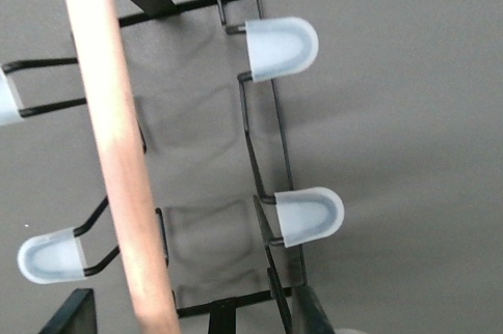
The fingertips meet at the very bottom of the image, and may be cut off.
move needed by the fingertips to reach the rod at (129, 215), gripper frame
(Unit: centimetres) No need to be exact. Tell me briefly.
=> Looks like 2 cm left, 5 cm up and 4 cm back.
